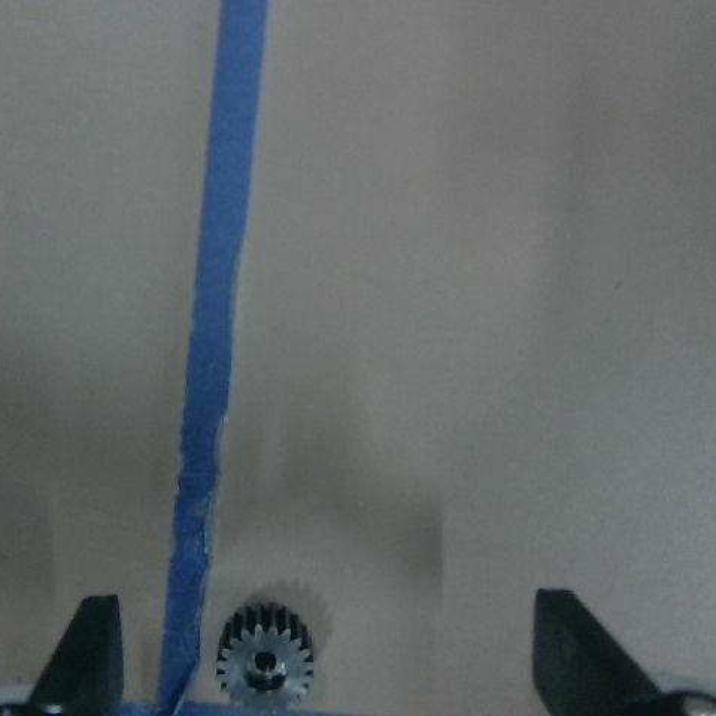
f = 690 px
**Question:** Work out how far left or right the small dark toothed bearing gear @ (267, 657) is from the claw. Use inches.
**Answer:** Left: 0.5 inches.

